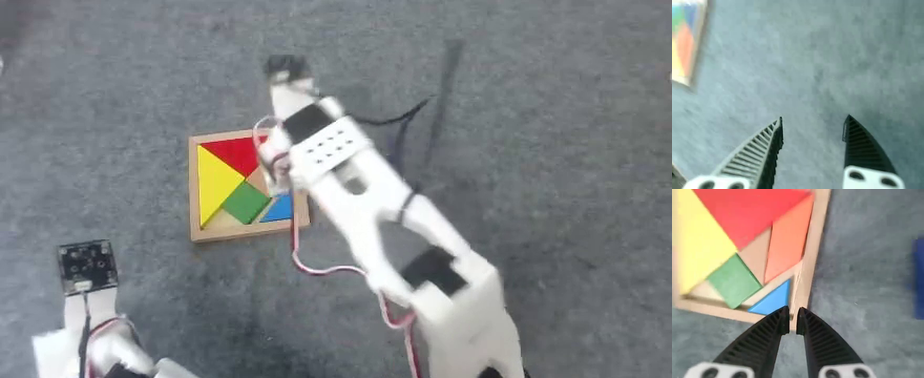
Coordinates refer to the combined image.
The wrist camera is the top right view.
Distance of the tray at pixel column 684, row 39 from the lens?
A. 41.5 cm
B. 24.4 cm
B

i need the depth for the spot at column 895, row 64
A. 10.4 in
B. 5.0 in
B

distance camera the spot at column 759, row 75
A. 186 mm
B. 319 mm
A

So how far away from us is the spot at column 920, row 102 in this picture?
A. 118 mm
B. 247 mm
A

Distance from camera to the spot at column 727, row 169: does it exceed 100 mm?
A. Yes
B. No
B

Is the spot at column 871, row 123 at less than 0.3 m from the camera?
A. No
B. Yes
B

